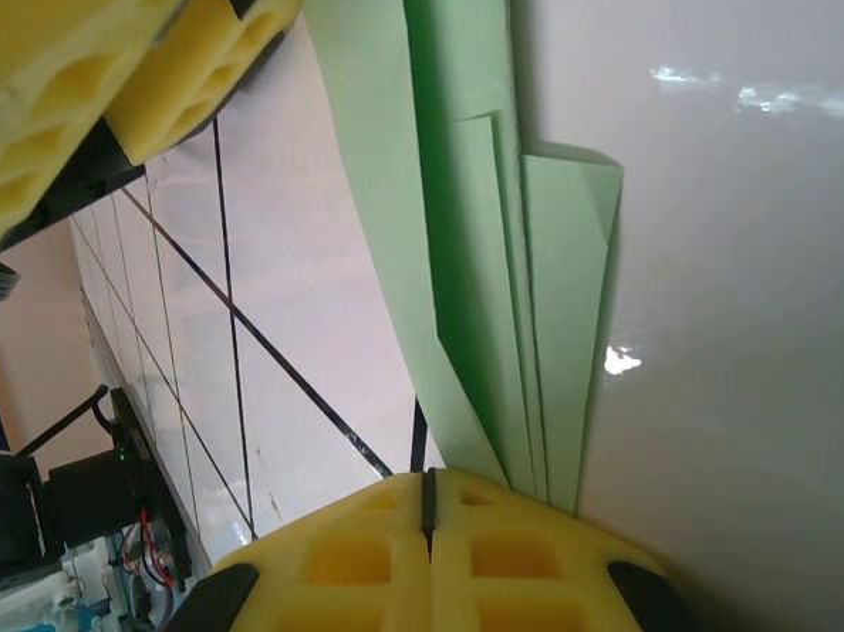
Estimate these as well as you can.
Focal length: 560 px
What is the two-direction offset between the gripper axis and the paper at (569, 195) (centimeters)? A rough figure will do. right by 2 centimetres / up by 5 centimetres
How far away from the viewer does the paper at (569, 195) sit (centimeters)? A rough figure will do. 6 centimetres
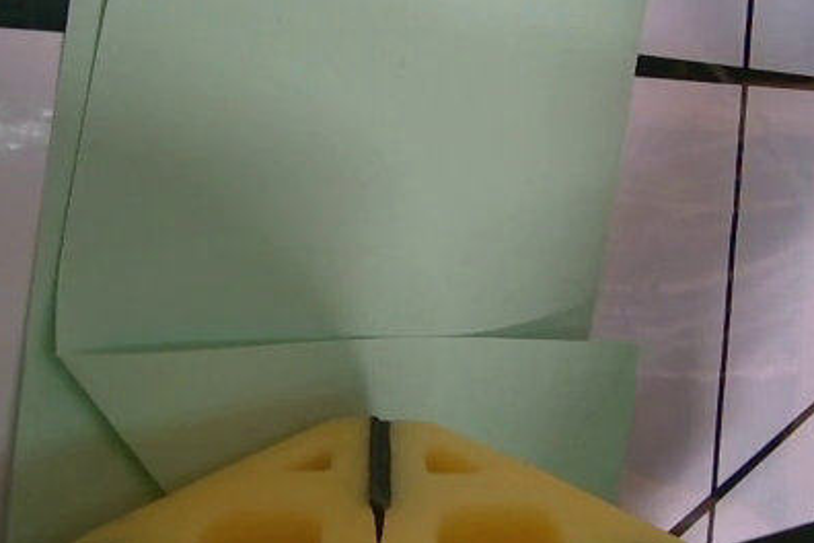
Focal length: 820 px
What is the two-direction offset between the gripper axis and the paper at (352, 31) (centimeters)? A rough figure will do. left by 0 centimetres / up by 4 centimetres
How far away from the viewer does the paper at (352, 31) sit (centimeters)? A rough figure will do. 9 centimetres
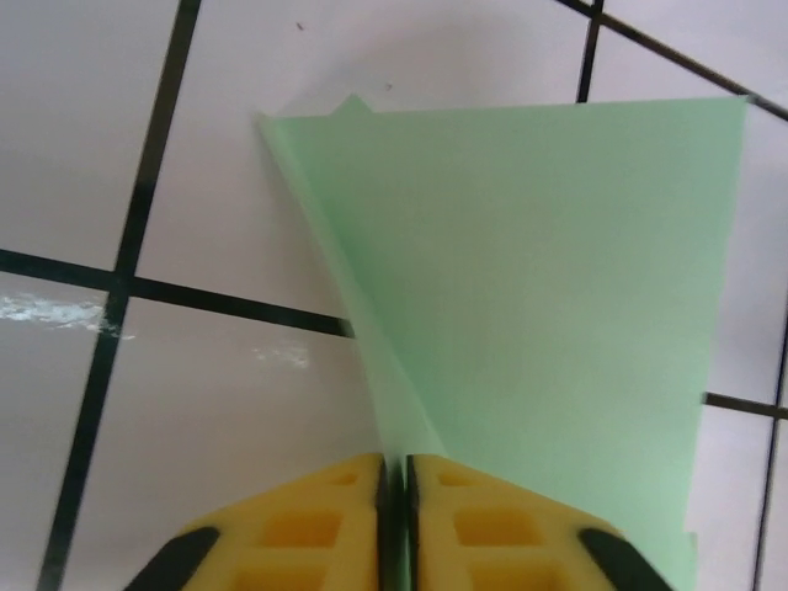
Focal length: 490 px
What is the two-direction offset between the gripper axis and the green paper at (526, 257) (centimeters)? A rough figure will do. right by 3 centimetres / up by 3 centimetres
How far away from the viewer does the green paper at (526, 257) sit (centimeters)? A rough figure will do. 13 centimetres
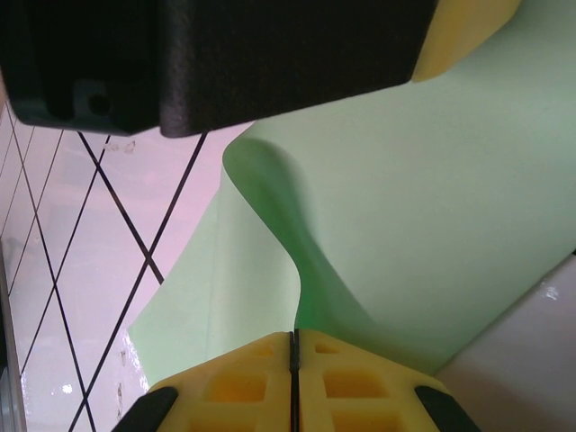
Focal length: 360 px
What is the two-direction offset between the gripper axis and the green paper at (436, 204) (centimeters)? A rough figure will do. right by 3 centimetres / up by 4 centimetres
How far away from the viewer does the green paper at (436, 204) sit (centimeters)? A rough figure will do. 8 centimetres
